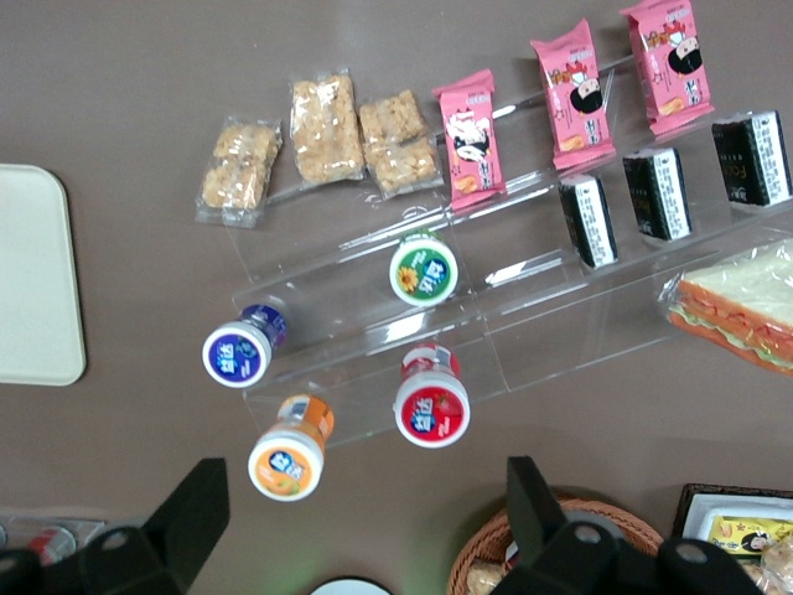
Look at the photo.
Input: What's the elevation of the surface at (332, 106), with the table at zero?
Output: Around 2.7 cm
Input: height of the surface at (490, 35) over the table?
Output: Around 0.0 cm
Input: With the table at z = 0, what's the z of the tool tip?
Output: Around 40.9 cm
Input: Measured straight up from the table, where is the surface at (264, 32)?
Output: Around 0.0 cm
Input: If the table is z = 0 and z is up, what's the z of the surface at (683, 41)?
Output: Around 6.4 cm
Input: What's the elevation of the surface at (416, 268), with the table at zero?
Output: Around 16.8 cm
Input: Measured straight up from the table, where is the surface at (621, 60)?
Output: Around 1.9 cm
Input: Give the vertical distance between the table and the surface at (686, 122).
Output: Around 5.5 cm
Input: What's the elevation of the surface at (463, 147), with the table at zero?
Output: Around 6.2 cm
